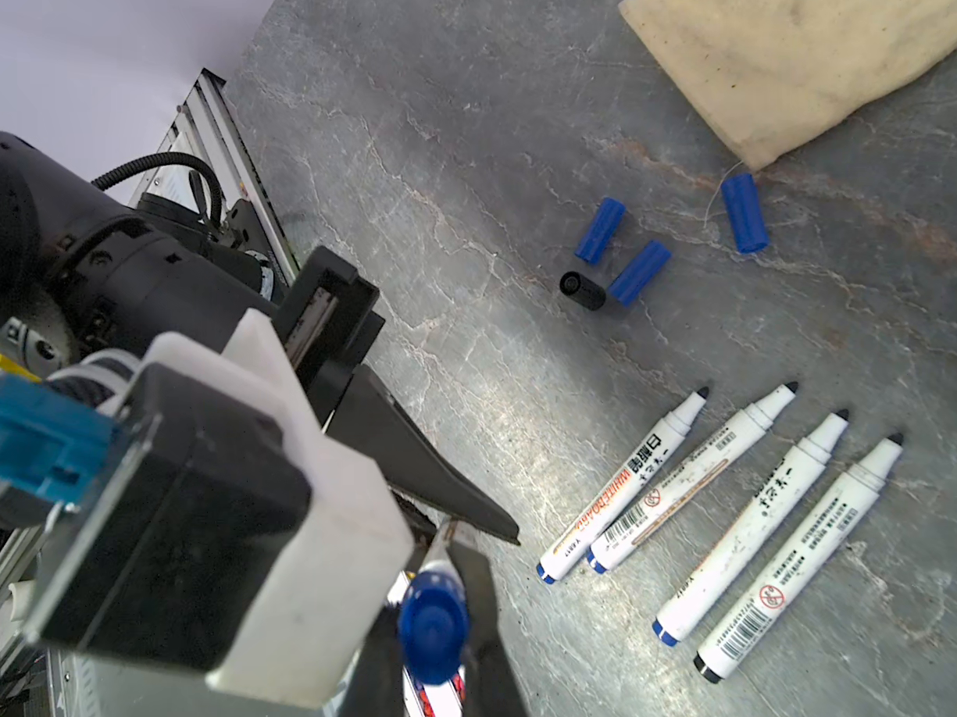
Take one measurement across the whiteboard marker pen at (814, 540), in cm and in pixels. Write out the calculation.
True size ≈ 12.4 cm
Edge pixels: (704, 676), (901, 434)
Apparent size = √((901 - 704)² + (676 - 434)²) = 312 px
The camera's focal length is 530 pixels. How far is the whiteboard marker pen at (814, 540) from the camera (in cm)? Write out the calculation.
Depth = focal length · true size / apparent size = 530 · 12.4 / 312 = 21.1 cm
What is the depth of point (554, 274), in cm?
31.7
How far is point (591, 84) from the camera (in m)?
0.321
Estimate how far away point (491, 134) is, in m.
0.361
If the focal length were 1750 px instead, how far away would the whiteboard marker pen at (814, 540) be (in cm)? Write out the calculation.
Depth = focal length · true size / apparent size = 1750 · 12.4 / 312 = 69.6 cm
